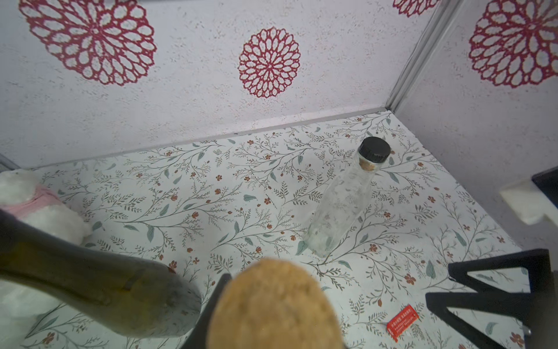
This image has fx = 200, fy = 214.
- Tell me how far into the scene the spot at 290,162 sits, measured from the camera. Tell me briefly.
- The spot at 290,162 is at a depth of 540 mm.
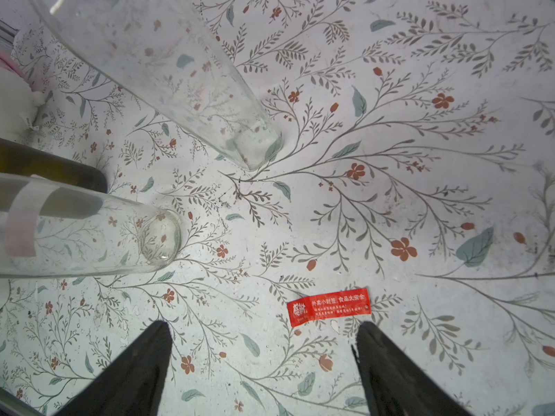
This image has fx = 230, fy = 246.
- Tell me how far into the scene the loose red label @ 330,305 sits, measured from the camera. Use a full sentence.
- The loose red label @ 330,305 is at a depth of 224 mm.
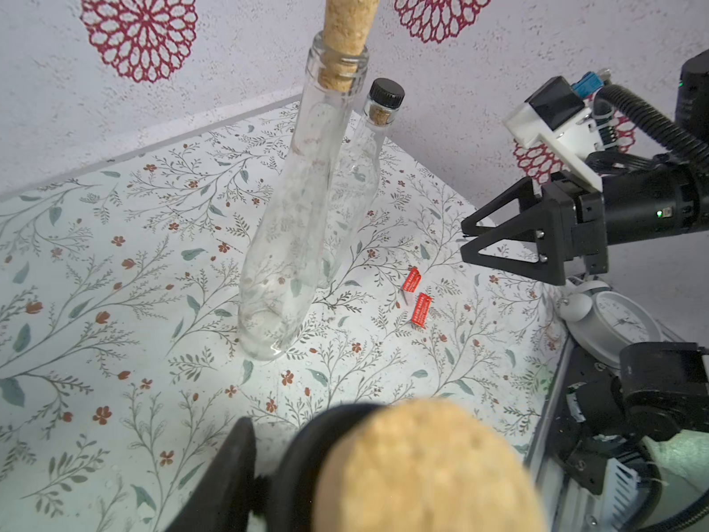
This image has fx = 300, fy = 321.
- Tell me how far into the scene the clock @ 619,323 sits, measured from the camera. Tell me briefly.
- The clock @ 619,323 is at a depth of 559 mm.
